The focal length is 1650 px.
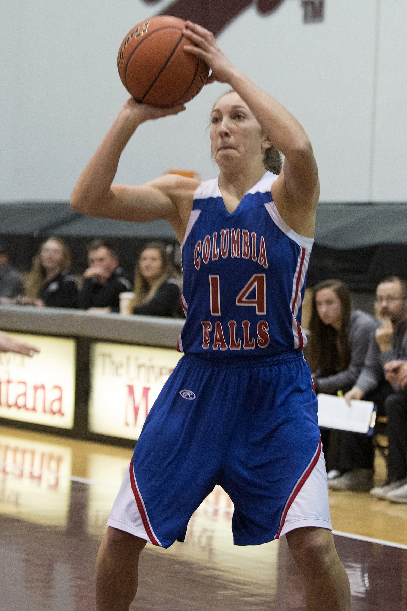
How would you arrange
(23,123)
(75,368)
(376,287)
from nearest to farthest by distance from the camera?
(75,368) → (376,287) → (23,123)

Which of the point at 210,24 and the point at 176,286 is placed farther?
the point at 210,24

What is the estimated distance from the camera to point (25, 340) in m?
14.5

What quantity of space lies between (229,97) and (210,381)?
94 centimetres

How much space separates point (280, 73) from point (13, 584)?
15070mm

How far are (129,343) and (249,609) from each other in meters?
6.74

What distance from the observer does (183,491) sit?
4.98 meters

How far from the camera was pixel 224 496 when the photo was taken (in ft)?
35.5

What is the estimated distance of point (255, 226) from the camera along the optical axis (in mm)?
5121

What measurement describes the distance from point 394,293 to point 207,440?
6574 millimetres

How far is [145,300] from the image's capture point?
14234 millimetres

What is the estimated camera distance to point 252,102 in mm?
4746

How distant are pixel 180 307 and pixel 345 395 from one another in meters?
3.05

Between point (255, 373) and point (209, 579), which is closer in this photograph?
point (255, 373)

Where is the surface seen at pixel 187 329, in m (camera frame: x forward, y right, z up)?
(5.33, -0.05, -0.08)

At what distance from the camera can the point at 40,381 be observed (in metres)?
14.1

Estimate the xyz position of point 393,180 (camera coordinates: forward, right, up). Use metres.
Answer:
(19.83, 2.28, 1.50)

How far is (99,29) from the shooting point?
82.4ft

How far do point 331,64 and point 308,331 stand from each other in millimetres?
8898

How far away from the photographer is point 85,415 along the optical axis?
13.9m

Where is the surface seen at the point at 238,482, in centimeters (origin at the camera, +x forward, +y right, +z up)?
(498, 11, -53)

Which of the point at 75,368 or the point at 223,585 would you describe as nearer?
the point at 223,585

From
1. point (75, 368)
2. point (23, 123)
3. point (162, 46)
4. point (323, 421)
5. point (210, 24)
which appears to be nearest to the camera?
point (162, 46)
